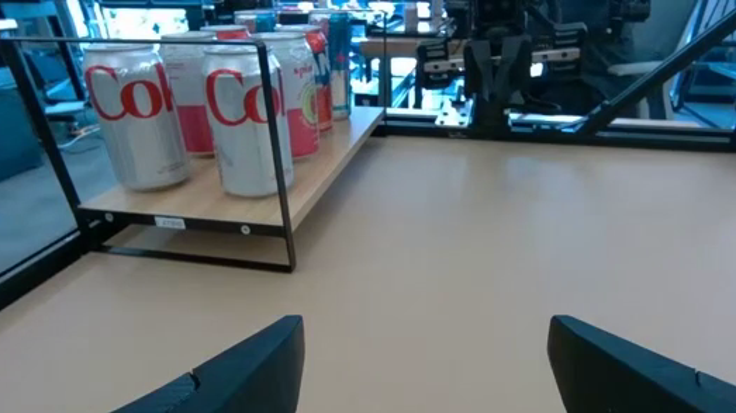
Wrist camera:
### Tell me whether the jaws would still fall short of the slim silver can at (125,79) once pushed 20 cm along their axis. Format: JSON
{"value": true}

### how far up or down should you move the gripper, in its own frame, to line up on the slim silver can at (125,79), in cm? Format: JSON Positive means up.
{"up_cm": 6.7}

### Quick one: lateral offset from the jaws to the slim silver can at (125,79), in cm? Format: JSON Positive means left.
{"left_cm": 22.2}

